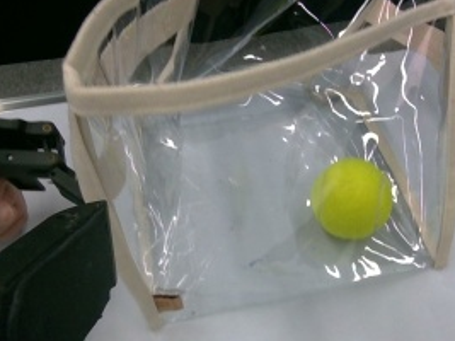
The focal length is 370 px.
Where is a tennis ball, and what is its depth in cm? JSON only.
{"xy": [351, 193], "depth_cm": 29.1}
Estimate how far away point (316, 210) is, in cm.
31.8
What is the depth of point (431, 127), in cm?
36.4
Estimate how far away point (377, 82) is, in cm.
37.5
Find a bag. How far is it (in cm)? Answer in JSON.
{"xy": [215, 121], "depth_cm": 39.2}
